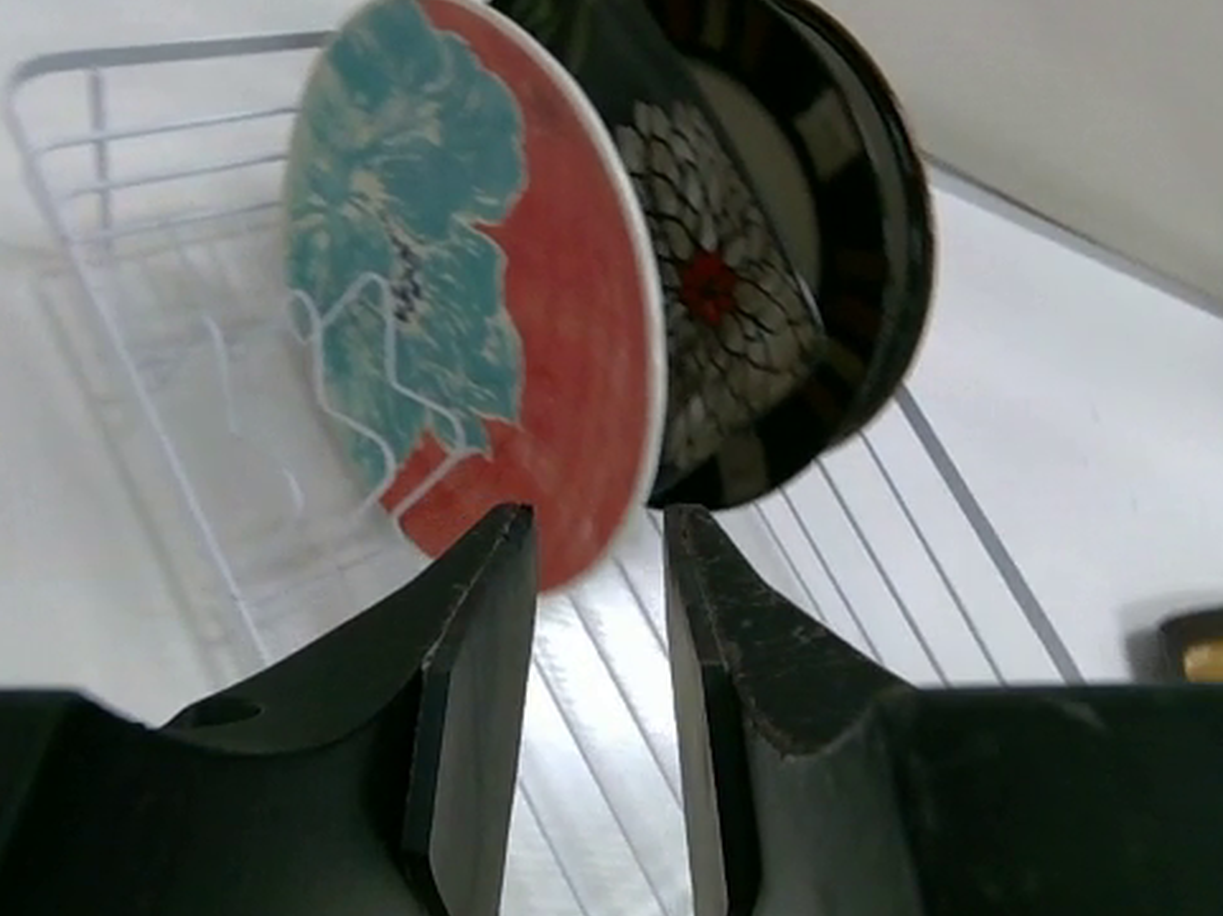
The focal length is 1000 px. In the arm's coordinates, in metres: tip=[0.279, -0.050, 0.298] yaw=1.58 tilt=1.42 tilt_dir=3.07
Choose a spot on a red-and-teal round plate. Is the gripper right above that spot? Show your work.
Red-and-teal round plate: at (456, 169)
Spot straight below the gripper: (280, 787)
Gap right in the picture ≈ 0.006 m
Gap up in the picture ≈ 0.182 m
Picture right, in the arm's axes = (cos(yaw), sin(yaw)) = (cos(1.58), sin(1.58)) = (-0.009, 1.000)
Picture up, in the arm's axes = (-sin(yaw), cos(yaw)) = (-1.000, -0.009)
Move = gap right * picture right + gap up * picture up = 0.006 * (-0.009, 1.000) + 0.182 * (-1.000, -0.009) = (-0.182, 0.004) m
Goal = tip + move = (0.279, -0.050) + (-0.182, 0.004) = (0.097, -0.046) m
Distance to move = sqrt((-0.182)^2 + 0.004^2) = 0.182 m
Lined up (within 0.02 m)? 0.182 >= 0.02, so no
